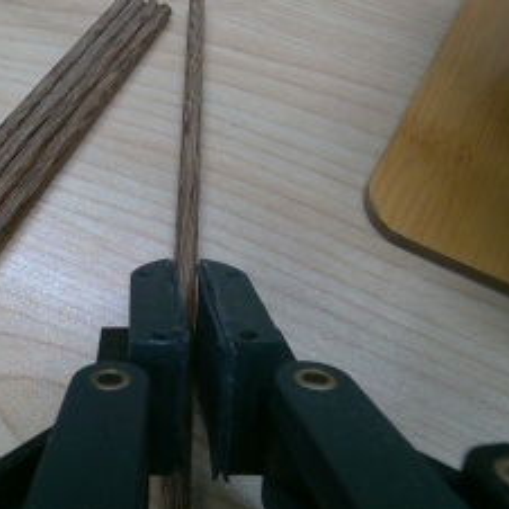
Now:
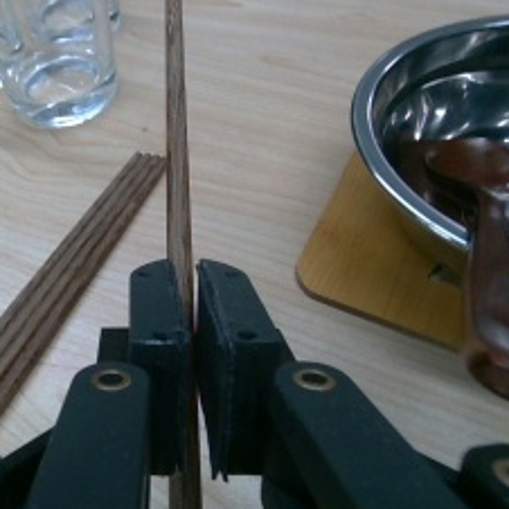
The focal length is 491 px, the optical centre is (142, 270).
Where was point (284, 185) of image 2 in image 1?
[348, 62]
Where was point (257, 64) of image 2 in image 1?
out of view
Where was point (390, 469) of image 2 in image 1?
on the gripper
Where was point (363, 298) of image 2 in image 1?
[475, 247]
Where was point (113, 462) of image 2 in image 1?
on the gripper
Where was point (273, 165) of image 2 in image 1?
[330, 30]
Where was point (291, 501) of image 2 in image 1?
on the gripper
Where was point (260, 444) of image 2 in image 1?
on the gripper
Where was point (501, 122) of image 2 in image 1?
out of view
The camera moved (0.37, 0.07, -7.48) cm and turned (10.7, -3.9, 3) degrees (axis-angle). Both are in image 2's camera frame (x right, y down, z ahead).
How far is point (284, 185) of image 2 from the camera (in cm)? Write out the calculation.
In image 1: (348, 62)
Lens distortion: small
Corrected for the turn = (348, 62) rotated by (-10.7, 3.9, -3) degrees = (366, 148)
Disparity in x = 366 - 284 = 82 px
Pixels from centre = 366 - 142 = 224 px
Depth = (focal length * move right - pixels from centre * move ahead) / disparity = (491 * 0.37 - 224 * (-7.48)) / 82 = (181.67 - (-1675.52)) / 82 = 1857.19 / 82 = 22.6 cm
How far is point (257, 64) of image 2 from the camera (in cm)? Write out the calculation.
In image 1: out of view, so can't triangulate
Depth by eye ~ 28.3 cm
